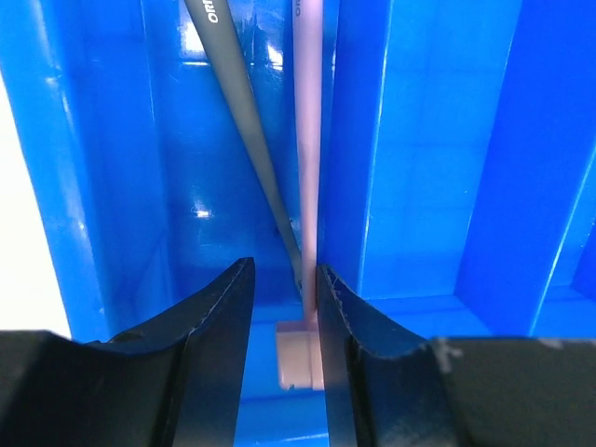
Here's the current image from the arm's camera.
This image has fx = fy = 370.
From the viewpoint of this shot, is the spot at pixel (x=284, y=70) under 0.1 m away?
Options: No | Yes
No
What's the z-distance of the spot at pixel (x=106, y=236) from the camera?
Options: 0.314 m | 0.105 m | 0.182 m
0.105 m
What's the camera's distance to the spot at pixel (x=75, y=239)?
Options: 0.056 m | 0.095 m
0.095 m
